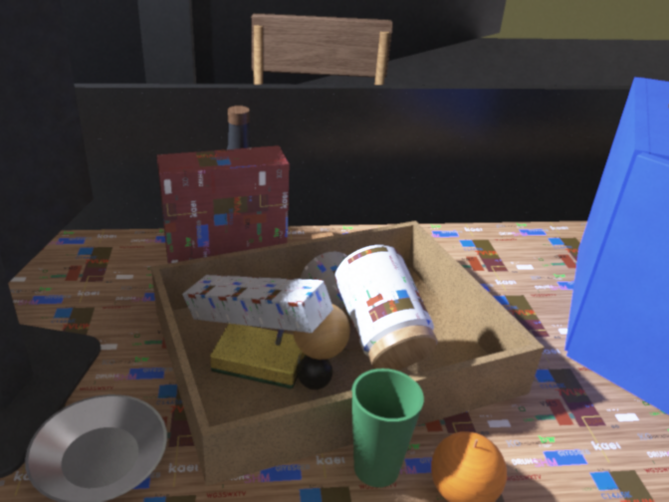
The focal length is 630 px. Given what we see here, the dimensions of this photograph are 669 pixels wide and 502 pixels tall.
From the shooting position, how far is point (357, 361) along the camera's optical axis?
799mm

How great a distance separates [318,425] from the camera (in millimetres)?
651

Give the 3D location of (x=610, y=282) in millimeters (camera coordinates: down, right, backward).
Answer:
(37, 324, -754)

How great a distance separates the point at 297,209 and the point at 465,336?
0.503 m

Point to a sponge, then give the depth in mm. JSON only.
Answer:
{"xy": [257, 356], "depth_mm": 755}

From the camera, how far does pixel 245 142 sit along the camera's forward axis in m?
0.901

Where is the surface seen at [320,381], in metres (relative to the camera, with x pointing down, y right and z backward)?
(0.152, -0.017, -0.729)

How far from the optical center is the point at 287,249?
88.3 cm

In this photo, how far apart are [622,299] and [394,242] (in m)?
0.328

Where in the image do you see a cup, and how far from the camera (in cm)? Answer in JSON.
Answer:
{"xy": [381, 434], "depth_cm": 59.2}

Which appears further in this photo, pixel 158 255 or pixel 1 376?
pixel 158 255

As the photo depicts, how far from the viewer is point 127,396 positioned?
27.38 inches

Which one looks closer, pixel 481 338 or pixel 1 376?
pixel 1 376

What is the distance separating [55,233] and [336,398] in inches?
16.70

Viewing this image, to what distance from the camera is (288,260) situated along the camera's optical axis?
894 millimetres

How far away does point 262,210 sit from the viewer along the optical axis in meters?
0.850

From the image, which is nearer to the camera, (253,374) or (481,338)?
(253,374)

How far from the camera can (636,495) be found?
2.178 feet

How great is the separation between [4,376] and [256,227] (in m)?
0.361
